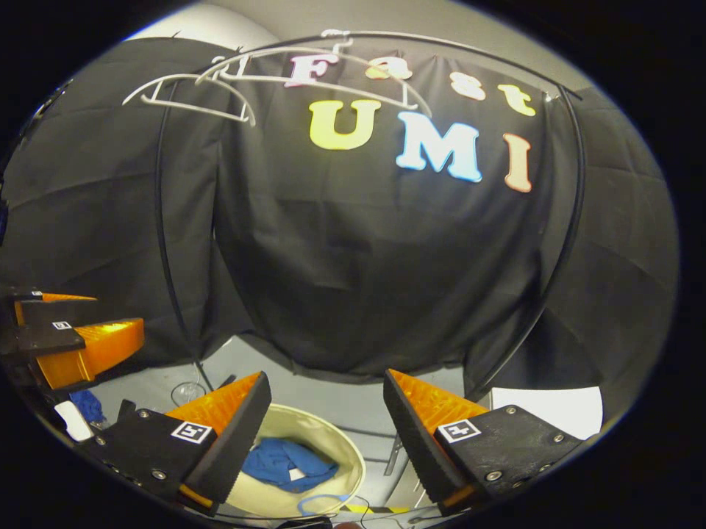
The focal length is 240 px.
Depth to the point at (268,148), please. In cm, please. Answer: approx. 89.0 centimeters
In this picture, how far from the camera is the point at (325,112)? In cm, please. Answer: approx. 82.3 centimeters
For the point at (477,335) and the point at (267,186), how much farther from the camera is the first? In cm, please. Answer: approx. 16.4 centimeters
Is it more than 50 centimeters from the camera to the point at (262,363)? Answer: yes
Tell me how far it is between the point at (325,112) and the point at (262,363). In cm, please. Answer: approx. 140.0 centimeters
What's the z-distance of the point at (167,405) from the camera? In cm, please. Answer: approx. 69.0 centimeters
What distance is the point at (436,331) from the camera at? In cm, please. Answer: approx. 104.5 centimeters
